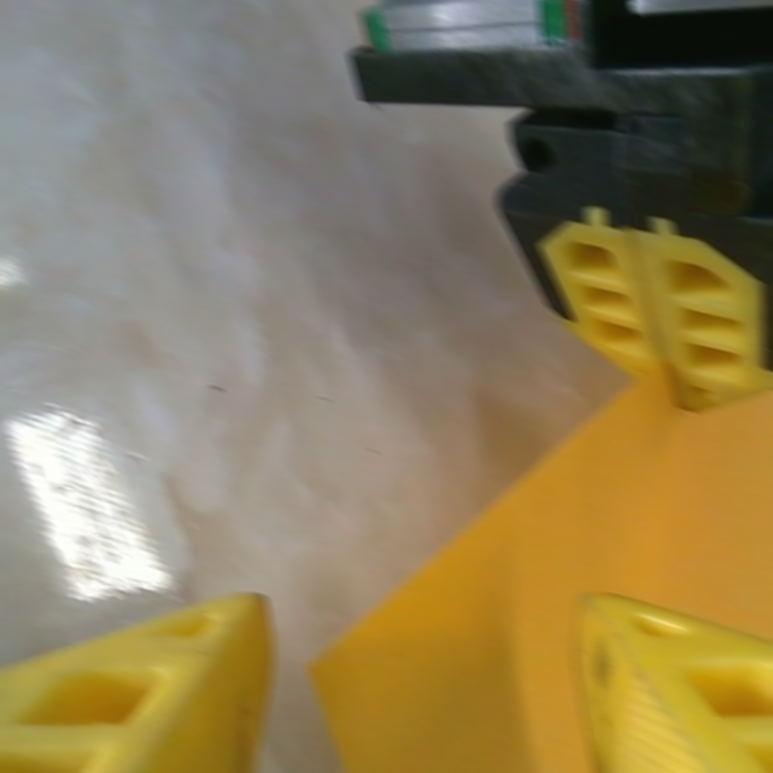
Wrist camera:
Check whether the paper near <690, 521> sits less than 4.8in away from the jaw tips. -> Yep.
